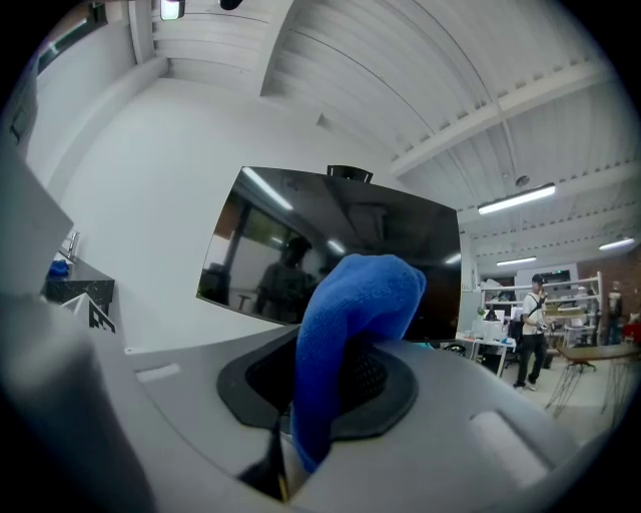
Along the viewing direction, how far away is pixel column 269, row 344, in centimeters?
7.0
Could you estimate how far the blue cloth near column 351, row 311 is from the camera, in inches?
3.0
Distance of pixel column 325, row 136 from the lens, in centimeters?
142.5
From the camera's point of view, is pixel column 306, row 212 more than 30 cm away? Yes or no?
Yes.
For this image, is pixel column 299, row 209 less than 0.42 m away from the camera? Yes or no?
No.
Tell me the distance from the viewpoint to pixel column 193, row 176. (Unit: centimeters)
88.0
